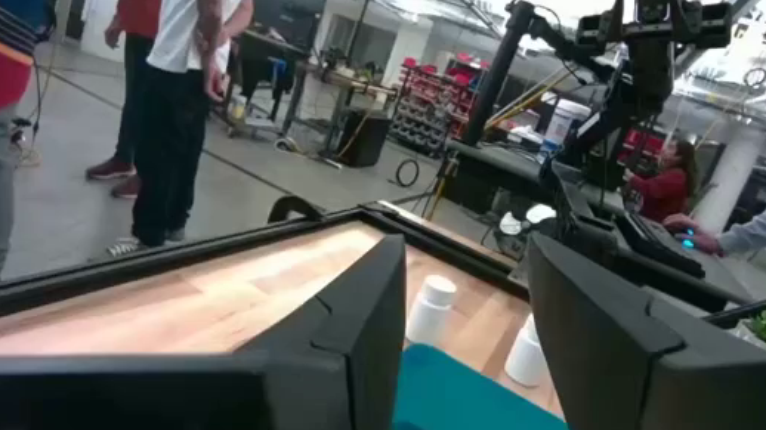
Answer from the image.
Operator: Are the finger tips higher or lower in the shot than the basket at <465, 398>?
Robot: higher
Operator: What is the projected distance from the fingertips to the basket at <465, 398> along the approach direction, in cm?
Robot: 24.8 centimetres
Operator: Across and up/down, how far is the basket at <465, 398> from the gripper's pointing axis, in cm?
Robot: 2.5 centimetres right, 29.3 centimetres down
